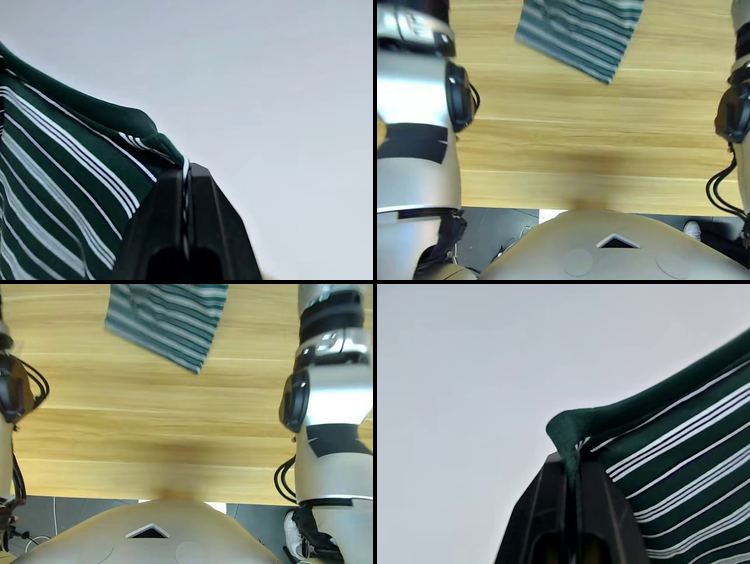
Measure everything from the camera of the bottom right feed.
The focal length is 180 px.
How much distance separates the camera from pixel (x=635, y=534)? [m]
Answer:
approximately 0.051 m
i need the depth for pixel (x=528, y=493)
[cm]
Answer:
approximately 6.7 cm
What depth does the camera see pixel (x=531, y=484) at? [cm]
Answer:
approximately 7.0 cm
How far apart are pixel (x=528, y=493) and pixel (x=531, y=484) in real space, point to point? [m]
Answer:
approximately 0.004 m
